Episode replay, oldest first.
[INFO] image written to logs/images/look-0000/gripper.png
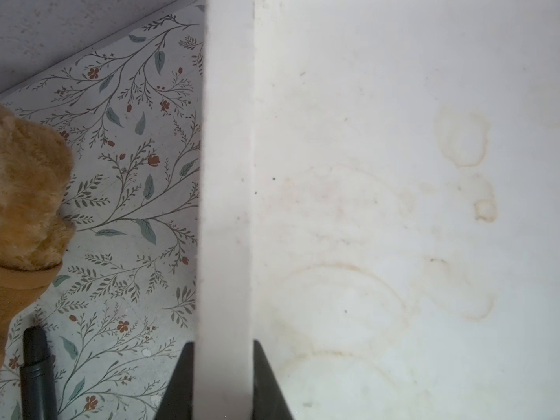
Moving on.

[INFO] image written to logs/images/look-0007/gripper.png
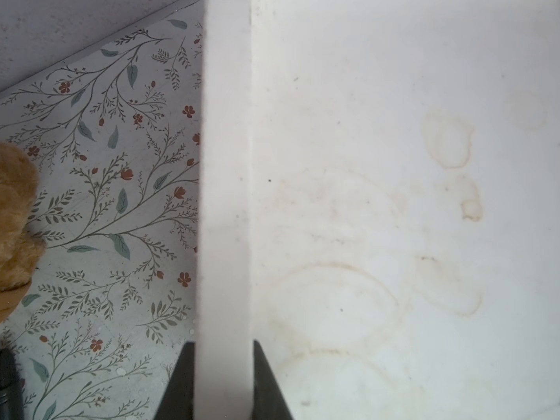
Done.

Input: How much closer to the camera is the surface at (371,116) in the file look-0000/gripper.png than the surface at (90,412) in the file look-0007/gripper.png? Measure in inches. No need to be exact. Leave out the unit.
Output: 6
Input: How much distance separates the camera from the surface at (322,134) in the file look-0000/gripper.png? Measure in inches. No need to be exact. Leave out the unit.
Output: 5
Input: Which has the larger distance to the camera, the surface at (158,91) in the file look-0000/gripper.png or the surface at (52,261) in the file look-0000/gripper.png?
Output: surface at (158,91) in the file look-0000/gripper.png
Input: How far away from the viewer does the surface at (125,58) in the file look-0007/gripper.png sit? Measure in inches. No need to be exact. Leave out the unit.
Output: 13
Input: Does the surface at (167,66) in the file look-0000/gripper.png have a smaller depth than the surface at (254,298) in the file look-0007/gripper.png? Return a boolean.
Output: False
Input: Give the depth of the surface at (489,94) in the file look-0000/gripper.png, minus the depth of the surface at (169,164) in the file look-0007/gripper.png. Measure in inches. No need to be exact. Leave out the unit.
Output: -8
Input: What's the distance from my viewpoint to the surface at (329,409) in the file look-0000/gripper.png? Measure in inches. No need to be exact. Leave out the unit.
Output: 4
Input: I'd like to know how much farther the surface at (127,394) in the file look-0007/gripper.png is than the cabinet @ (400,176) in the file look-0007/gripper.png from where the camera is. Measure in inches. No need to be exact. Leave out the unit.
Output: 6
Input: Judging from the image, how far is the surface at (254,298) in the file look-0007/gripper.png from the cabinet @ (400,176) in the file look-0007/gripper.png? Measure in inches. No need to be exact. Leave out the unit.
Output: 3
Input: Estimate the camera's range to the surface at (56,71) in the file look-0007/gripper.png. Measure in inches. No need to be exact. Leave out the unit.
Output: 12
